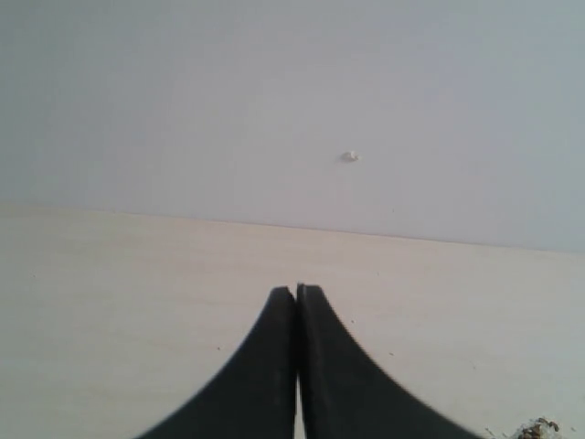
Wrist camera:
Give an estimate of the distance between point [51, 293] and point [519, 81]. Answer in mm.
644 mm
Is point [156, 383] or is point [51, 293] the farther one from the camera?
point [51, 293]
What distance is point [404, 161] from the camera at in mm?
669 mm
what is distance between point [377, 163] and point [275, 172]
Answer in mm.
153 mm
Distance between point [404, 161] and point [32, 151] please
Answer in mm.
524 mm
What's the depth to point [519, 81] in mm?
629 mm
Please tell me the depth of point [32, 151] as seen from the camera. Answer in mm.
622 mm
